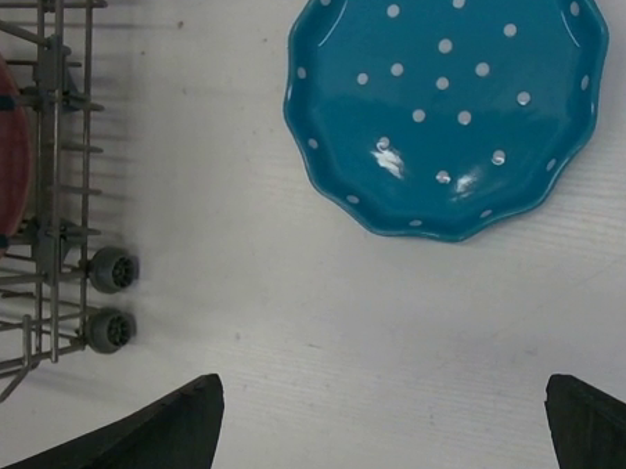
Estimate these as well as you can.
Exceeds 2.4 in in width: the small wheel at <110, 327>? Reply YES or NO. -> NO.
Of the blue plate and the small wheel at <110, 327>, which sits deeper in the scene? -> small wheel
